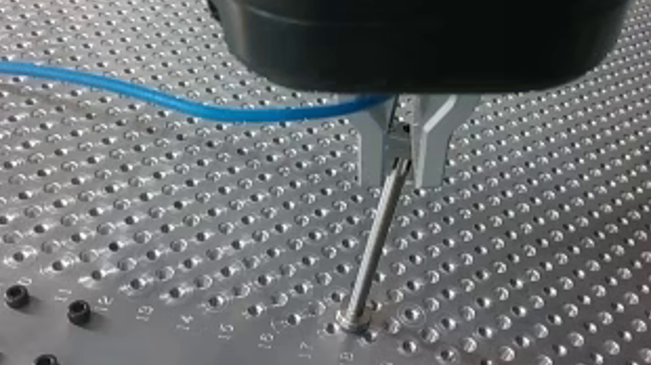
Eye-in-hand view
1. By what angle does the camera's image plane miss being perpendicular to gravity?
Around 49 deg.
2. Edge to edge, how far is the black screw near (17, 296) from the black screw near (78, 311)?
Around 0.8 in.
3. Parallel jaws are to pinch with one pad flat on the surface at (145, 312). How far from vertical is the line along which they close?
Around 0 deg.
